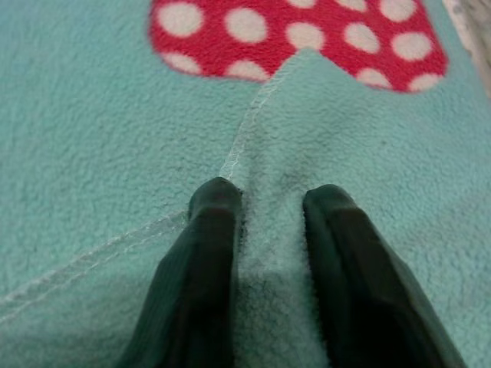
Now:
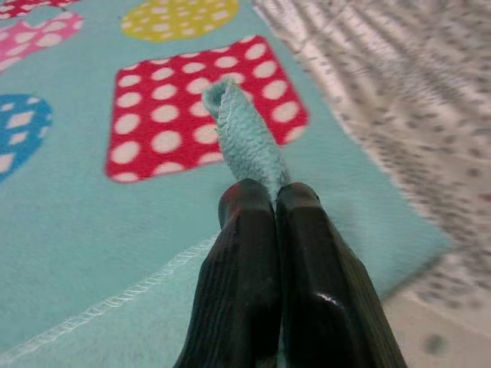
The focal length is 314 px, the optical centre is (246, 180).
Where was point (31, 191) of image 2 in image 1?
out of view
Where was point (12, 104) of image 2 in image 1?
out of view
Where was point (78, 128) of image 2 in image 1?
out of view
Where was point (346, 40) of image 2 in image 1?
out of view
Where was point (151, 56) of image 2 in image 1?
out of view
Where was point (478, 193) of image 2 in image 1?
out of view
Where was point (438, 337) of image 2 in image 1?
out of view
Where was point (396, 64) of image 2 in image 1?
out of view
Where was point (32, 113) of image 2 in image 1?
out of view
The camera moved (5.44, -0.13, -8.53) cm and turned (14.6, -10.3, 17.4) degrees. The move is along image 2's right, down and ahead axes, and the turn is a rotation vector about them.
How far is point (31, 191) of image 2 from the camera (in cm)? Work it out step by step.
Match in image 1: out of view, so can't triangulate
Estimated depth ≈ 17.9 cm
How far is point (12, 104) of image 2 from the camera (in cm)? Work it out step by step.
Match in image 1: out of view, so can't triangulate
Estimated depth ≈ 24.6 cm
